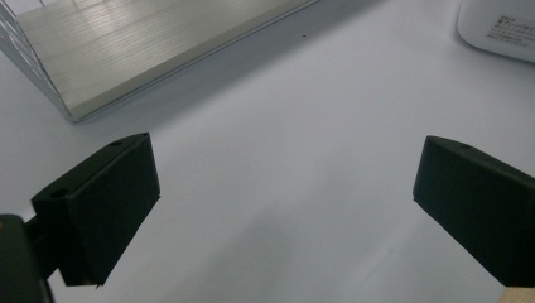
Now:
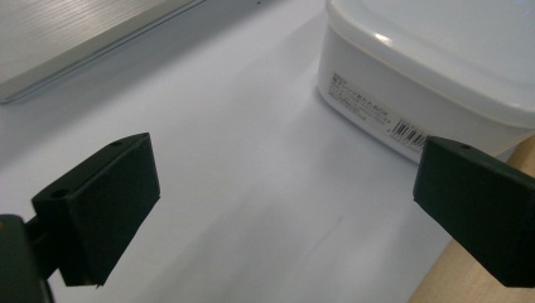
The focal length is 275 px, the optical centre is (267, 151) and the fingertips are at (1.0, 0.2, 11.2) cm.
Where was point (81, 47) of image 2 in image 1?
[145, 74]
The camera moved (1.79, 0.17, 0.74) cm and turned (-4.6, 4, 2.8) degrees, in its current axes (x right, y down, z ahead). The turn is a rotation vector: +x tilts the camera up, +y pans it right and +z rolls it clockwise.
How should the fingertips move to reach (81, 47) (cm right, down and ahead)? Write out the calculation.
Same point in image 1: (145, 74)
Lens distortion: small
Without the rotation = (145, 74) rotated by (4.6, -4, -2.8) degrees = (113, 53)
Disparity in x = 113 − 81 = 32 px
Pixels from centre = 113 − 267 = -154 px
Depth = (focal length × move right − pixels from centre × move ahead) / disparity = (275 × 1.79 − (-154) × 0.74) / 32 = (492.25 − (-113.96)) / 32 = 606.21 / 32 = 18.9 cm
Right of the camera ≈ -13.0 cm
Down from the camera ≈ -7.3 cm
Offset = (right, down, depth) − fingertips = (-13.0, -7.3, 18.9) − (1.0, 0.2, 11.2) = (-14.0, -7.5, 7.7) cm
Between the fingers? no
